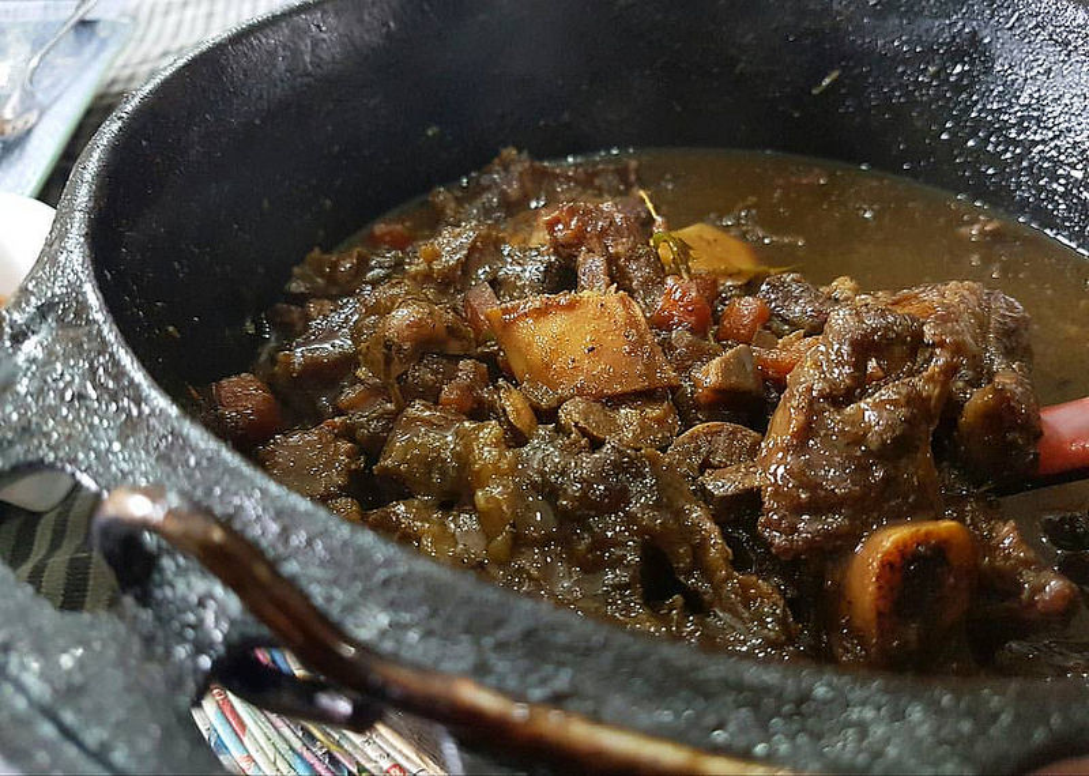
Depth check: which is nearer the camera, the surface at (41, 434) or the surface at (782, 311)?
surface at (41, 434)
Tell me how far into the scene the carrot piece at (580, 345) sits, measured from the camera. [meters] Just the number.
0.320
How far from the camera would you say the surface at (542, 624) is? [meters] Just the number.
0.208
